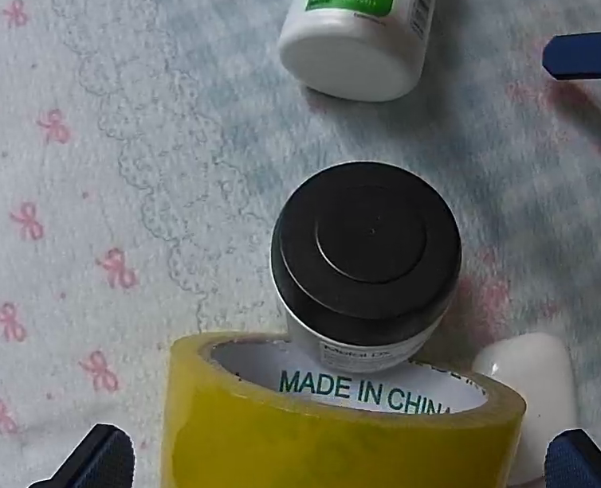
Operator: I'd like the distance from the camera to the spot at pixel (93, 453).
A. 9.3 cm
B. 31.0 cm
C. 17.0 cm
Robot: A
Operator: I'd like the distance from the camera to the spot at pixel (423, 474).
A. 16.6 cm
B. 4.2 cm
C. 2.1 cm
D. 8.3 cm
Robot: D
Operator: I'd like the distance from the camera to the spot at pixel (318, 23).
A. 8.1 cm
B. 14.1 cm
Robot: B
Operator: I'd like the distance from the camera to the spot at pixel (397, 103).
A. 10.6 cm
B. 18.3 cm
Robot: B
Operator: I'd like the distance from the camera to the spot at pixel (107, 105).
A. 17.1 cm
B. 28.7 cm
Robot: A
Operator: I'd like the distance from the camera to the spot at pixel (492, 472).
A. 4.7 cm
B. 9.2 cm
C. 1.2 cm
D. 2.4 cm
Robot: B
